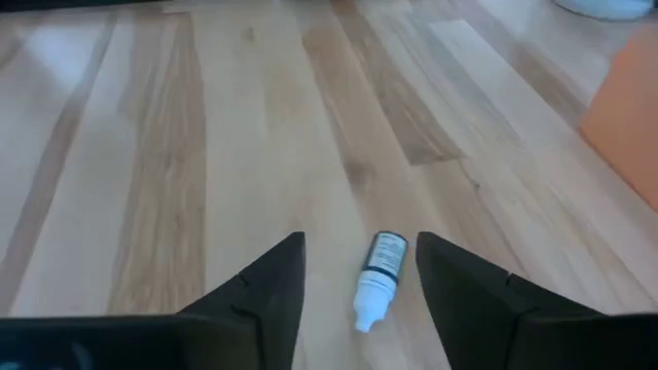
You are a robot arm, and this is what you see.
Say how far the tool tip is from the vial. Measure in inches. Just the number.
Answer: 2.0
